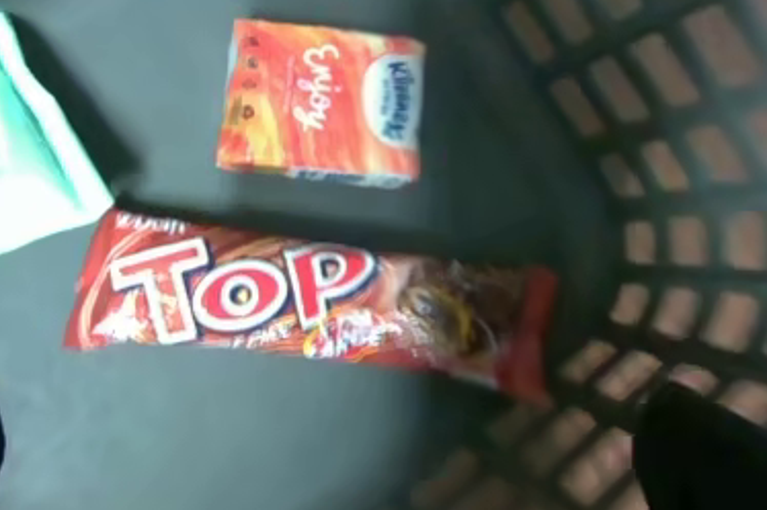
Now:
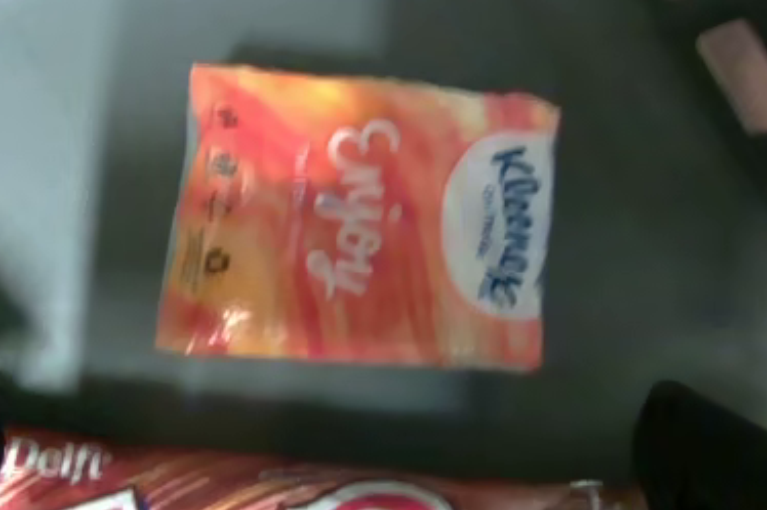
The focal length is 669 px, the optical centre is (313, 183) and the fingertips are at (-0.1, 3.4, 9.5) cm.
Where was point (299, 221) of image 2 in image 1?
[289, 92]
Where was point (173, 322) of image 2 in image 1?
[226, 145]
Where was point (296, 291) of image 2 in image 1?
[288, 128]
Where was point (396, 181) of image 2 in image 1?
[338, 73]
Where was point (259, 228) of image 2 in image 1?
[269, 95]
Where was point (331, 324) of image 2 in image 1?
[306, 146]
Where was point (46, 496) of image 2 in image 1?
[156, 239]
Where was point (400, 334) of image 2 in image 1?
[342, 155]
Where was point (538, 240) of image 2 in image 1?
[413, 108]
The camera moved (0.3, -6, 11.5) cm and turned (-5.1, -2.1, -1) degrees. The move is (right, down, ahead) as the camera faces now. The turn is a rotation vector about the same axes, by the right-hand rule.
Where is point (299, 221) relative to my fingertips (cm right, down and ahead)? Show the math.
In image 1: (289, 92)
Lens distortion: small
Corrected for the turn = (289, 92) rotated by (5.1, 2.1, 1) degrees = (315, 30)
Parallax in y = 30 - 221 = -191 px
Pixels from centre = 30 - 183 = -153 px
Depth = (focal length · move down - pixels from centre · move ahead) / parallax = (669 · (-6) - (-153) · 11.5) / (-191) = (-4014 - (-1759.5)) / (-191) = -2254.5 / (-191) = 11.8 cm
Right of the camera = (x - centre x) · depth / focal length = (299 - 313) · 11.8 / 669 = -0.2 cm
Down from the camera = (y - centre y) · depth / focal length = (221 - 183) · 11.8 / 669 = 0.7 cm
From the fingertips = (right, down, depth) - fingertips = (-0.2, 0.7, 11.8) - (-0.1, 3.4, 9.5) = (-0.1, -2.7, 2.3) cm
If I closed now, would that point be between the fingertips? no
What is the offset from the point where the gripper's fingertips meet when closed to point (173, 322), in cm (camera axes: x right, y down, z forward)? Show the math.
In image 1: (226, 145)
Lens distortion: small
Corrected for the turn = (226, 145) rotated by (5.1, 2.1, 1) degrees = (251, 84)
Parallax in y = 84 - 322 = -238 px
Pixels from centre = 84 - 183 = -99 px
Depth = (focal length · move down - pixels from centre · move ahead) / parallax = (669 · (-6) - (-99) · 11.5) / (-238) = (-4014 - (-1138.5)) / (-238) = -2875.5 / (-238) = 12.1 cm
Right of the camera = (x - centre x) · depth / focal length = (173 - 313) · 12.1 / 669 = -2.5 cm
Down from the camera = (y - centre y) · depth / focal length = (322 - 183) · 12.1 / 669 = 2.5 cm
From the fingertips = (right, down, depth) - fingertips = (-2.5, 2.5, 12.1) - (-0.1, 3.4, 9.5) = (-2.4, -0.9, 2.6) cm
If I closed now, would that point be between the fingertips? no
